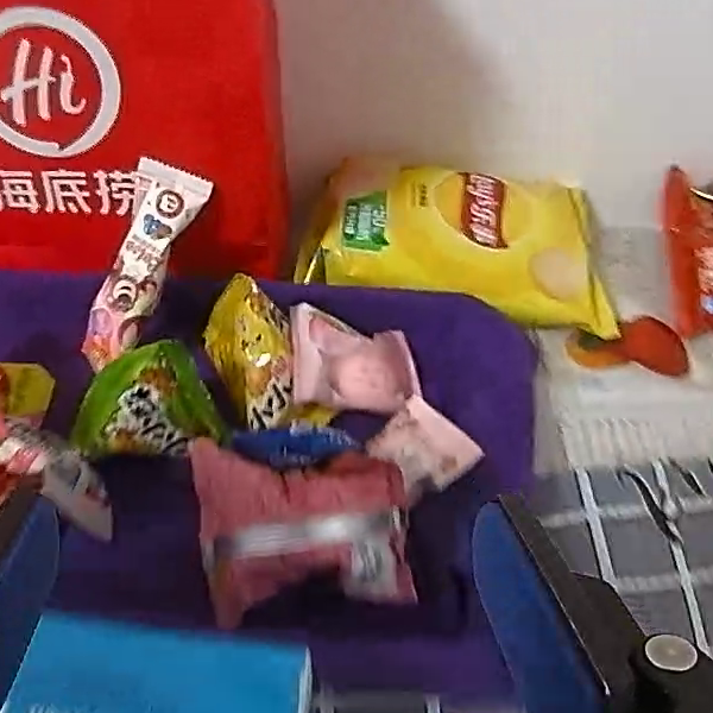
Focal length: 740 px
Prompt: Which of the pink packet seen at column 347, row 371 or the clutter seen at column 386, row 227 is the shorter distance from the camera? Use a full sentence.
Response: Of the pink packet seen at column 347, row 371 and the clutter seen at column 386, row 227, the lower depth value goes to the pink packet.

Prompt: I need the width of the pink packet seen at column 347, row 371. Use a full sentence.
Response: Side to side, the width of the pink packet seen at column 347, row 371 is about 4 cm.

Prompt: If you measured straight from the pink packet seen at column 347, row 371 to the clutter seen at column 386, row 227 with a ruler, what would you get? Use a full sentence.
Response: A string stretched from the pink packet seen at column 347, row 371 to the clutter seen at column 386, row 227 would measure 10 cm.

